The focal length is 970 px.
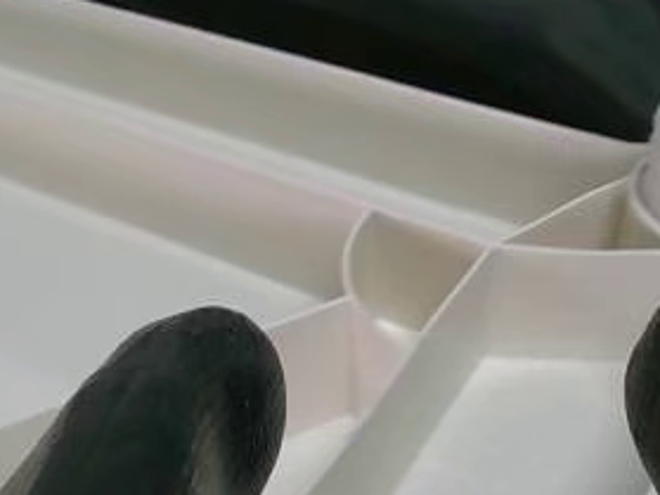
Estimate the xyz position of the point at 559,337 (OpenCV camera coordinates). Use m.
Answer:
(0.051, 0.020, 0.213)

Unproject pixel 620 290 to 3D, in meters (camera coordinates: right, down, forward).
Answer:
(0.063, 0.009, 0.207)

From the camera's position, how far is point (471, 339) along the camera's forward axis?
0.21 metres

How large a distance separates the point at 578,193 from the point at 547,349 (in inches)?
1.91

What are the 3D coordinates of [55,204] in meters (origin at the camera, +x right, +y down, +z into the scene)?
(-0.079, -0.012, 0.279)

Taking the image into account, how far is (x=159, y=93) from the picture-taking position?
11.84 inches

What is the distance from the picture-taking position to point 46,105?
0.28 m

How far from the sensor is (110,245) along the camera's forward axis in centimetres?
26.2

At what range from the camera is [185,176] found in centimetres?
25.4

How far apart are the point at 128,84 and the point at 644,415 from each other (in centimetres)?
24.2

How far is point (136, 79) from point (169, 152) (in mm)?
59

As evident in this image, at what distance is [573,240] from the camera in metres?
0.23

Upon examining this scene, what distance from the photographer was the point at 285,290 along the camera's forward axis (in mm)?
239

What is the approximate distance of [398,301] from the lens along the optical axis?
0.23 meters

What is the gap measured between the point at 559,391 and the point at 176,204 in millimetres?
112

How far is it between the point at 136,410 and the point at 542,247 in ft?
0.51

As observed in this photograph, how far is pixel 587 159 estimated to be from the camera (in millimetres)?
239
